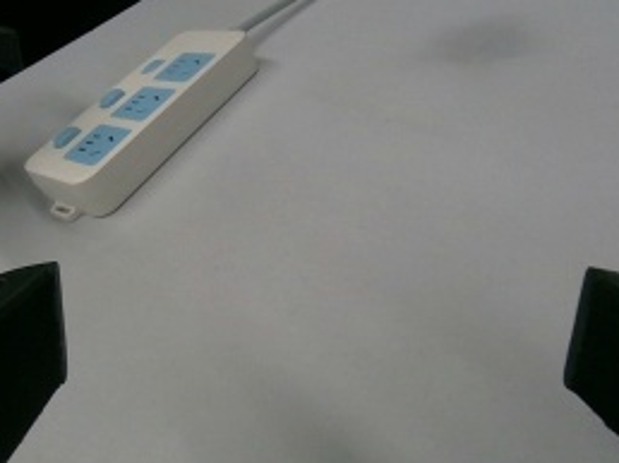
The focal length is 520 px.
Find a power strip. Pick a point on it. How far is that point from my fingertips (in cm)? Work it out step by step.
Where the fingertips would meet: pixel (301, 269), depth ≈ 11.2 cm
Power strip: pixel (106, 149), depth ≈ 30.2 cm
Forward = object depth - fingertip depth = 30.2 - 11.2 = 19.0 cm
Right of the fingertips ≈ -9.8 cm
Down from the fingertips ≈ -5.8 cm
Straight-line distance = √(forward² + right² + down²) = √(19.0² + (-9.8)² + (-5.8)²) = 22.2 cm
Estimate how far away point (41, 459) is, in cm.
20.7
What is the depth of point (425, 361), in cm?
18.1
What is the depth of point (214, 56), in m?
0.342
